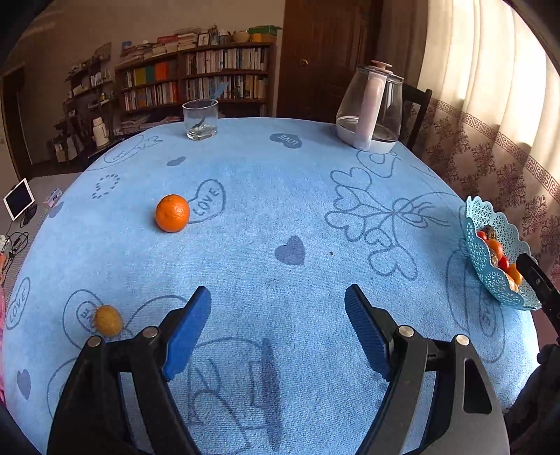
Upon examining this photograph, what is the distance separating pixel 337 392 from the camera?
11.7 cm

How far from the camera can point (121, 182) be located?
0.871ft

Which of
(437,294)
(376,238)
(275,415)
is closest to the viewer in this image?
(275,415)

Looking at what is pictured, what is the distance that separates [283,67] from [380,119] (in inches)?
65.64

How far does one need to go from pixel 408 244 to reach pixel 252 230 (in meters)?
0.185

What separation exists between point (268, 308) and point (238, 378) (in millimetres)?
62

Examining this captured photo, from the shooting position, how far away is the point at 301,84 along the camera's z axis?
1.610 meters

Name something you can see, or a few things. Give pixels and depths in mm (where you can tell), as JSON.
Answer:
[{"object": "small yellow-brown fruit", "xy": [109, 320], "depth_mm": 119}, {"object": "basket", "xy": [473, 224]}, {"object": "drinking glass", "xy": [200, 119]}, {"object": "tablet", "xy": [19, 203]}, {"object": "glass kettle", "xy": [371, 109]}]

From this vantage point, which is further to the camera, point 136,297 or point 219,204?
point 219,204

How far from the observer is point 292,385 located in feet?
0.399

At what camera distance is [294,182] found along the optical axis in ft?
0.967

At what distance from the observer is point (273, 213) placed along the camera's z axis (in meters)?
0.248

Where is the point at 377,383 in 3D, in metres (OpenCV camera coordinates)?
(0.075, 0.116, 0.119)

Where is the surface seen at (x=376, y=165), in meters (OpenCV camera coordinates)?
(0.185, -0.123, 0.360)

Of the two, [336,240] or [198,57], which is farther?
[198,57]

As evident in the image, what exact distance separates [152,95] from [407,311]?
2.406 metres

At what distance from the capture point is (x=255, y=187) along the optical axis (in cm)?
28.0

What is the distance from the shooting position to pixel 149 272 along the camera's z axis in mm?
177
